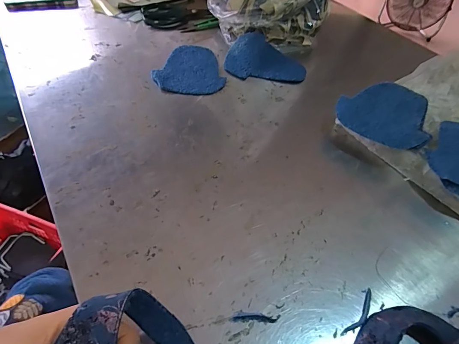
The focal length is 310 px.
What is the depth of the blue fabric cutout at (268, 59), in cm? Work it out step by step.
Edge pixels: (239, 36), (299, 83)
True span ≈ 14.5 cm
Span in pixels = √((299 - 239)² + (83 - 36)²) = 76 px
Depth = focal length × true span / span in pixels = 310 × 14.5 / 76 = 59.1 cm
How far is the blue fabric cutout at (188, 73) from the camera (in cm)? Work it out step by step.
Edge pixels: (151, 71), (226, 79)
True span ≈ 13.7 cm
Span in pixels = √((226 - 151)² + (79 - 71)²) = 75 px
Depth = focal length × true span / span in pixels = 310 × 13.7 / 75 = 56.6 cm
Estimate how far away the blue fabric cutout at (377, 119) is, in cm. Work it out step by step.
Edge pixels: (338, 99), (431, 138)
True span ≈ 15.1 cm
Span in pixels = √((431 - 338)² + (138 - 99)²) = 101 px
Depth = focal length × true span / span in pixels = 310 × 15.1 / 101 = 46.3 cm
